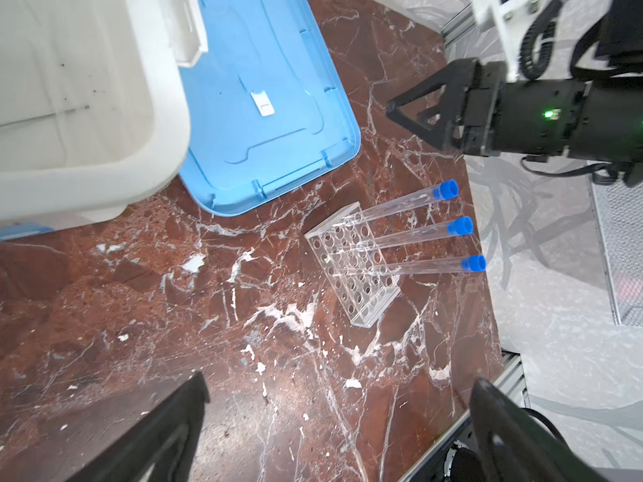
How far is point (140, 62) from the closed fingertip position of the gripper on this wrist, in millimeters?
141

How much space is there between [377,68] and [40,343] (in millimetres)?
517

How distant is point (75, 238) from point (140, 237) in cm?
4.3

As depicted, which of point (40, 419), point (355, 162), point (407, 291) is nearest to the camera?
point (40, 419)

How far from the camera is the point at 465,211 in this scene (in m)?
0.56

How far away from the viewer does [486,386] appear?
0.08 meters

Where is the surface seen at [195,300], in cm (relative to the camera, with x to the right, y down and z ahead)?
(-12.1, 5.4, 27.0)

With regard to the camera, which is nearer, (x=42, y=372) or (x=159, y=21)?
(x=159, y=21)

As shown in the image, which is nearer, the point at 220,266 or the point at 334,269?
the point at 220,266

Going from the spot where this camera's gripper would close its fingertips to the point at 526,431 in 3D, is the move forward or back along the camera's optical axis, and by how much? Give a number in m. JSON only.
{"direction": "back", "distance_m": 0.029}

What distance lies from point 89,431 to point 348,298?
266 millimetres

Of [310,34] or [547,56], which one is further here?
[310,34]

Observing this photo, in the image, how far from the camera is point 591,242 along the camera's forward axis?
1.580ft

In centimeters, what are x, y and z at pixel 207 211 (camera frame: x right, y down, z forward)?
(-11.6, -2.8, 28.5)

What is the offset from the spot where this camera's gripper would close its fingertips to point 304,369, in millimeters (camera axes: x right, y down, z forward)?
(-23, 92, 229)

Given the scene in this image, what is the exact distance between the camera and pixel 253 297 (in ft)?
0.98

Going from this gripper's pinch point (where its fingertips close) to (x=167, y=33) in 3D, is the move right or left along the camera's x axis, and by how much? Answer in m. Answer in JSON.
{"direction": "left", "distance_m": 0.069}

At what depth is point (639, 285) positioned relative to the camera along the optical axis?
0.39 m

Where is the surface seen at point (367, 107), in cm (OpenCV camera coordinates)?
(7.5, -20.0, 42.9)

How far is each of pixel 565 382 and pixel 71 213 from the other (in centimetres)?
81.0

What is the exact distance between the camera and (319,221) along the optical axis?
1.172 ft

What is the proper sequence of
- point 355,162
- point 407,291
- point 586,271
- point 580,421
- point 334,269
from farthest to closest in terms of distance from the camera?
point 580,421, point 586,271, point 407,291, point 355,162, point 334,269

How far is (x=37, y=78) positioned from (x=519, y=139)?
392 mm

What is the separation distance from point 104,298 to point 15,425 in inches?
3.54

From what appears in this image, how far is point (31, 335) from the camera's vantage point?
211mm

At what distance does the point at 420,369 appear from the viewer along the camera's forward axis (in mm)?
430

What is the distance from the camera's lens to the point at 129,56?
0.369ft
